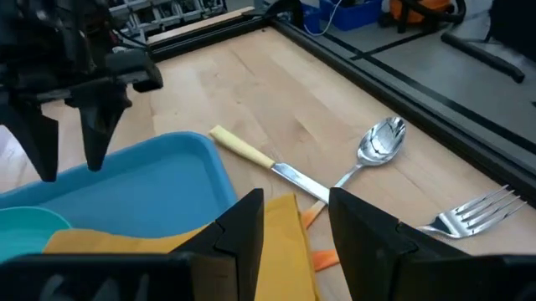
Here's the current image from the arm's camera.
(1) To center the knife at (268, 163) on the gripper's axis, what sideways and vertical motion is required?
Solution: 1.1 centimeters left and 6.5 centimeters down
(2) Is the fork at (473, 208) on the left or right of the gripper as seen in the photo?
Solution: right
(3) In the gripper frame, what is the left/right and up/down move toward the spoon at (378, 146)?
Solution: 10.7 centimeters right and 4.1 centimeters down
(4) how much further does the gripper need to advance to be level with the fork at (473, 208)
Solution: 11.2 centimeters
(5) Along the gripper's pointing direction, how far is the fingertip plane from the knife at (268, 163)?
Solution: 18.8 centimeters
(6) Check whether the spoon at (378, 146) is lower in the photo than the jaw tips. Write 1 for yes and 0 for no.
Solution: 0
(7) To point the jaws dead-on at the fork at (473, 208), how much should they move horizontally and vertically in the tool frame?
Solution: 17.3 centimeters right and 7.6 centimeters down
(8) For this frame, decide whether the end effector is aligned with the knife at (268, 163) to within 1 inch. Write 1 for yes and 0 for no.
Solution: 0
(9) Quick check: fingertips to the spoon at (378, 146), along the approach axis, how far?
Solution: 17.9 centimeters
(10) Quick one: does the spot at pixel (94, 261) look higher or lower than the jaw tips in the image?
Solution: lower
